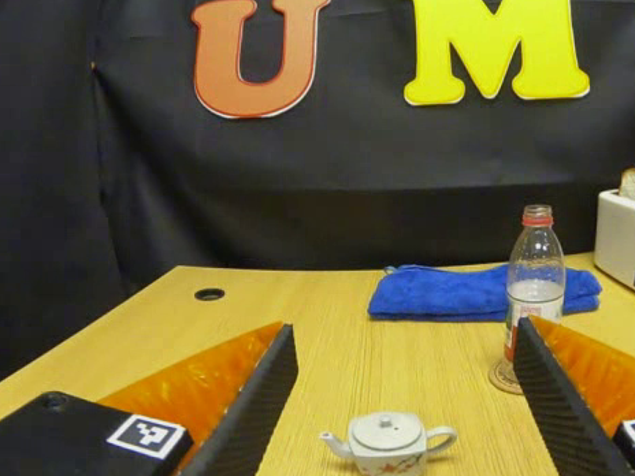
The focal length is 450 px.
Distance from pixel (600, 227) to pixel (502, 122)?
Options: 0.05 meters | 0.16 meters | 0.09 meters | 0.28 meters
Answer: 0.28 meters
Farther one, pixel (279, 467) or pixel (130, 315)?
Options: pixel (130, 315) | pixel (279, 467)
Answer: pixel (130, 315)
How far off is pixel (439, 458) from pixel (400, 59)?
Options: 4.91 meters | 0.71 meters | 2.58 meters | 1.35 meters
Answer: 0.71 meters
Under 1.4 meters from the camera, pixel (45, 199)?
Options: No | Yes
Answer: Yes
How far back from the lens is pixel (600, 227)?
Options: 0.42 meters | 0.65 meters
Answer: 0.65 meters
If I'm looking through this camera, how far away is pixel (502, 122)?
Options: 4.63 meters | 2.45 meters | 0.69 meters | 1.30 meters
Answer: 0.69 meters
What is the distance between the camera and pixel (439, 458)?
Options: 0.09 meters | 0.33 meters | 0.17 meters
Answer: 0.33 meters
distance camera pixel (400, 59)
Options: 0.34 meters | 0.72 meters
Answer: 0.72 meters
